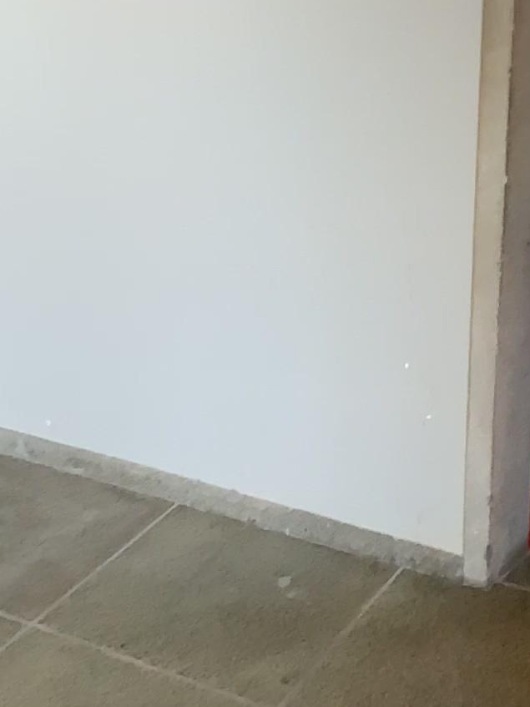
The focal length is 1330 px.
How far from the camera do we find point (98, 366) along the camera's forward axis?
3.67m

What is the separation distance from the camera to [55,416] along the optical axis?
383cm

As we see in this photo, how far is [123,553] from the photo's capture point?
3.42 metres

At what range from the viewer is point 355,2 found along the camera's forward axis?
282cm

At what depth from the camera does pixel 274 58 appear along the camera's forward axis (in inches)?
118

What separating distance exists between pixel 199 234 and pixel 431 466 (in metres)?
0.80

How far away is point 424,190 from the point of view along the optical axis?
290cm

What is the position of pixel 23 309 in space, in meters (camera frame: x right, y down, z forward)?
(-0.67, -0.12, 3.74)

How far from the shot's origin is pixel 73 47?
10.7 ft

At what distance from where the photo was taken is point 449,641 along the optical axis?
3016 millimetres

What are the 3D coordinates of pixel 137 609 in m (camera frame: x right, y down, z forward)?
(-0.31, 0.62, 3.19)

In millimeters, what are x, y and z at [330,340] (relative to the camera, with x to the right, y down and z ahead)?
(158, -29, 3203)

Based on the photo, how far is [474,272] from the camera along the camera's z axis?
2855 mm
